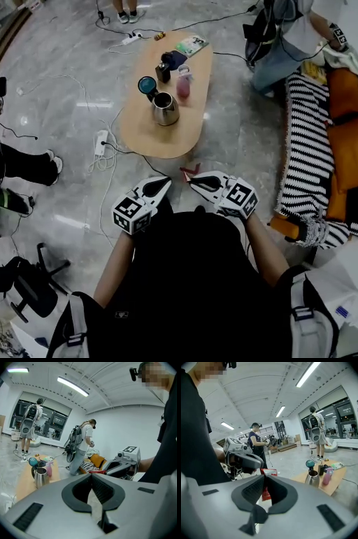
Input: The surface at <110, 444> — depth? Use m. Roughly is fine.
Output: In camera coordinates, the surface at <110, 444> has a depth of 1.7 m.
Input: Find the difference in distance from the camera, the surface at <79, 450> versus the surface at <54, 478>. Use m. Roughly is fine.
Output: The depth of the surface at <79, 450> exceeds that of the surface at <54, 478> by 0.7 m.
Input: 1 m: is the surface at <104, 461> farther than that from the camera? Write 1 for yes and 0 for no.
Output: 1
Input: In the actual world, the surface at <79, 450> is how far from the surface at <71, 426>? Use m. Roughly is fine.
Output: A string stretched from the surface at <79, 450> to the surface at <71, 426> would measure 2.5 m.
Input: what depth is the surface at <71, 426> at
Use m. Roughly is fine.
Output: Measured from the camera, the surface at <71, 426> is 3.1 m away.
Input: Order the surface at <118, 409> and the surface at <93, 414> by distance to the camera: which is closest?
Output: Between the surface at <118, 409> and the surface at <93, 414>, the one that comes first in depth is the surface at <118, 409>.
